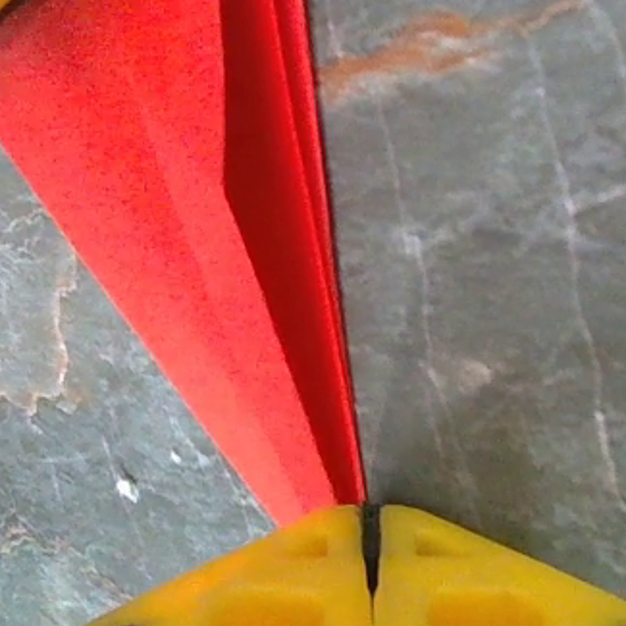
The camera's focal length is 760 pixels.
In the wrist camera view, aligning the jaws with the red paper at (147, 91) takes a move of three centimetres left and five centimetres up.
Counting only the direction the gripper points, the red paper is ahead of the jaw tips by three centimetres.
